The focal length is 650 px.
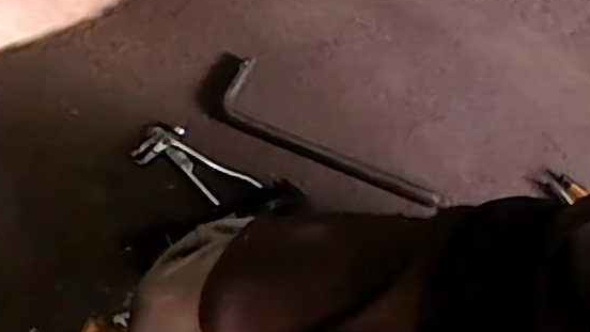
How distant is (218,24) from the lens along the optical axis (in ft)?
3.84

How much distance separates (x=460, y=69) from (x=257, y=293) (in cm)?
65.2

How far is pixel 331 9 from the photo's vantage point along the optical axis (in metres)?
1.23

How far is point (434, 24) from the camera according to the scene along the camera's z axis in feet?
3.86

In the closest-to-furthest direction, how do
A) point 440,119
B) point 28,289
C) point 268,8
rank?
point 28,289
point 440,119
point 268,8

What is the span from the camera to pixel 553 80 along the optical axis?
3.638ft

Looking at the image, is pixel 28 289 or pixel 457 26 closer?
pixel 28 289

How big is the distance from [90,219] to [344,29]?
0.54 meters

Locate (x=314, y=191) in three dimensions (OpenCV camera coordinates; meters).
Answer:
(0.031, 0.040, 1.013)

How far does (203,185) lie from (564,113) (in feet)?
2.00

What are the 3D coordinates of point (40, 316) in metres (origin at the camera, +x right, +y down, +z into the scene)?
(-0.375, 0.222, 0.961)

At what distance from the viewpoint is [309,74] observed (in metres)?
1.12

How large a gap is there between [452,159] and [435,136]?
0.05m

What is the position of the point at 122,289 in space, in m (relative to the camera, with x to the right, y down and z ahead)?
(-0.260, 0.186, 0.981)

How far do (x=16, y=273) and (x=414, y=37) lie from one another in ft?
2.48

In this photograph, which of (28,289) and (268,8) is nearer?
(28,289)

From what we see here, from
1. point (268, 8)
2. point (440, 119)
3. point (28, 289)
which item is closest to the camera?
point (28, 289)

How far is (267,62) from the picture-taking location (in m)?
1.15

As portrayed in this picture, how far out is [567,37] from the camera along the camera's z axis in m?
1.17

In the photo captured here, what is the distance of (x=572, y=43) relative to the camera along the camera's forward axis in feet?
3.82

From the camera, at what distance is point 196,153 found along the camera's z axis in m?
1.07

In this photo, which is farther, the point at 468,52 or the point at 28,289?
the point at 468,52

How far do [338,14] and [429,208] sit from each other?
0.43m
